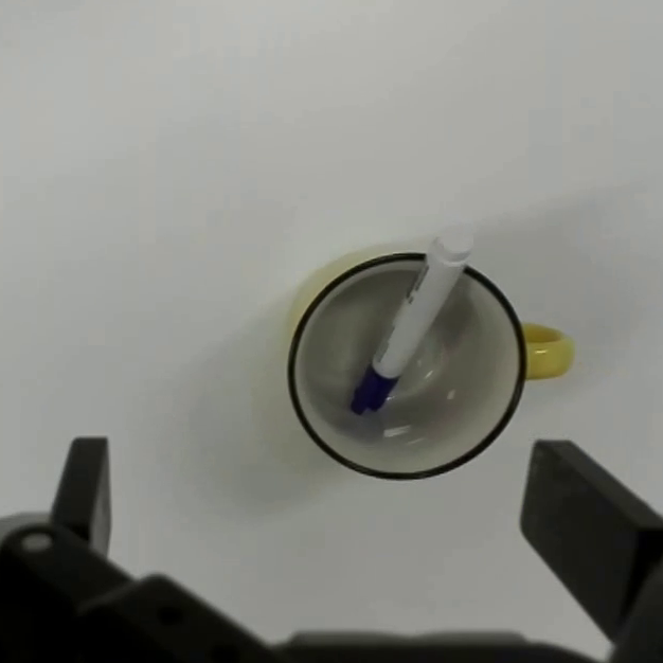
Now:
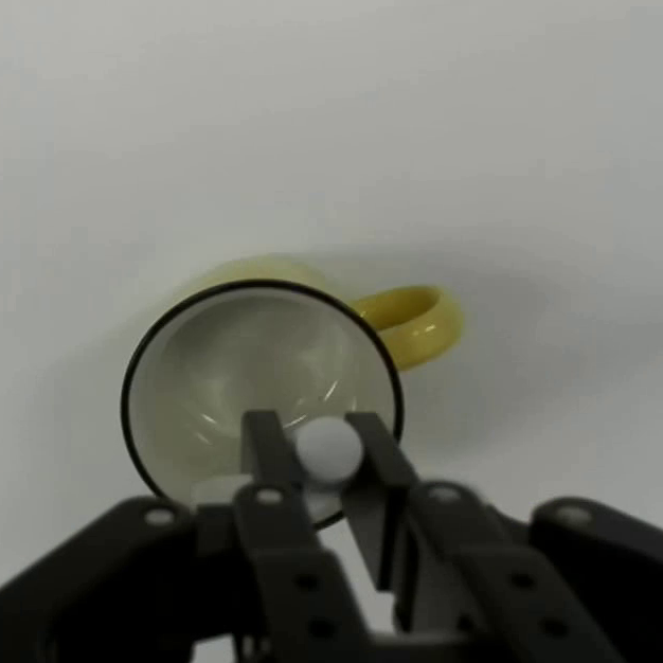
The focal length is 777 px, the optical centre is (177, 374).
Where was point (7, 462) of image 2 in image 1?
[137, 515]
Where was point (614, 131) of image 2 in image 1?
[618, 188]
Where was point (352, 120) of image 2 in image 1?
[401, 203]
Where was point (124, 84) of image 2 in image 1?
[213, 195]
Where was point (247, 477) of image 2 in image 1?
on the gripper
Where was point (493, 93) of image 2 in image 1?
[514, 169]
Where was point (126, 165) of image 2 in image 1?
[220, 259]
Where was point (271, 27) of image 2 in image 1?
[329, 138]
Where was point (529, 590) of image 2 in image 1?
on the gripper
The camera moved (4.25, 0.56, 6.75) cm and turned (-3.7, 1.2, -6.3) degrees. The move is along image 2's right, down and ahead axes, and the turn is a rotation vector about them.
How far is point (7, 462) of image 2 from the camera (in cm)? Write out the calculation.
Match in image 1: (137, 515)
Lens distortion: small
With the camera's turn undone = (137, 515) rotated by (3.7, -1.2, 6.3) degrees = (109, 458)
Disparity in x = 109 - 7 = 102 px
Pixels from centre = 109 - 177 = -68 px
Depth = (focal length × move right - pixels from centre × move ahead) / disparity = (777 × 4.25 - (-68) × 6.75) / 102 = (3302.25 - (-459)) / 102 = 3761.25 / 102 = 36.9 cm
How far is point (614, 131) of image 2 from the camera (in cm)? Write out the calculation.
Match in image 1: (618, 188)
Lens distortion: small
With the camera's turn undone = (618, 188) rotated by (3.7, -1.2, 6.3) degrees = (624, 186)
Disparity in y = 186 - 131 = 55 px
Pixels from centre = 186 - 374 = -188 px
Depth = (focal length × move down - pixels from centre × move ahead) / disparity = (777 × 0.56 - (-188) × 6.75) / 55 = (435.12 - (-1269)) / 55 = 1704.12 / 55 = 31.0 cm
